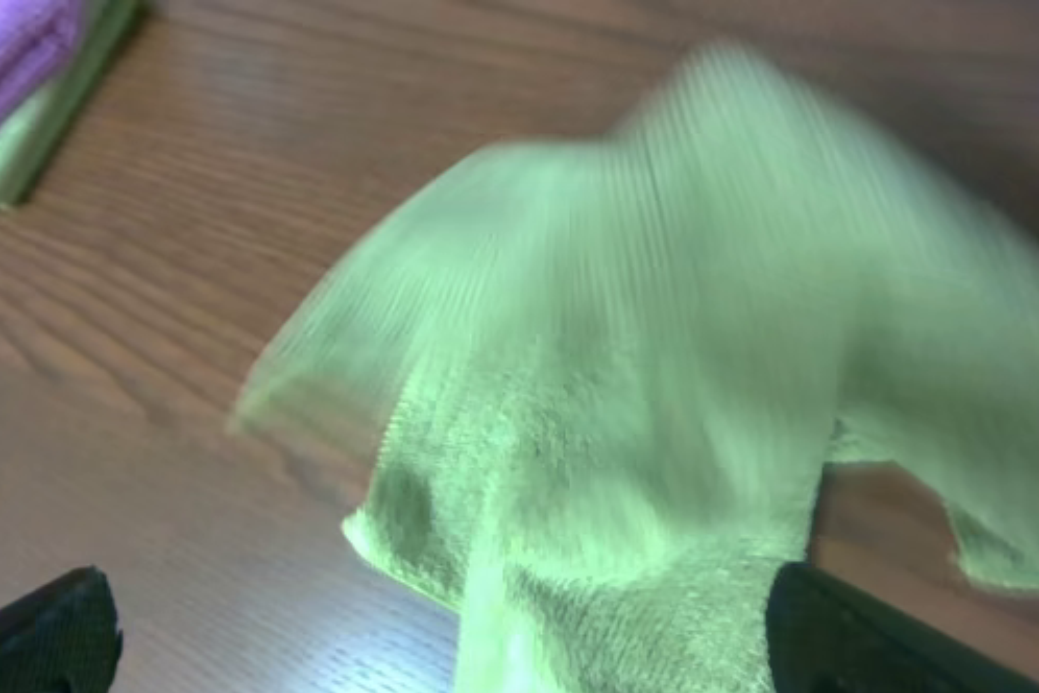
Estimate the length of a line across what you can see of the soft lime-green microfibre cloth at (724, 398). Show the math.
Actual size ≈ 22.7 cm
Edges: (384, 571), (1034, 242)
Size in pixels = √((1034 − 384)² + (571 − 242)²) = 729 px
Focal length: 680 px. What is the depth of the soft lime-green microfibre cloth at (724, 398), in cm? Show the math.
Depth = focal length × actual size / size in pixels = 680 × 22.7 / 729 = 21.2 cm
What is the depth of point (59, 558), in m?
0.315
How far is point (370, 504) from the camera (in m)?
0.255
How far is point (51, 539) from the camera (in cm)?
32.0
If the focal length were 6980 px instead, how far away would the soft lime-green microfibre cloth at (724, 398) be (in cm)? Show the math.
Depth = focal length × actual size / size in pixels = 6980 × 22.7 / 729 = 217.3 cm
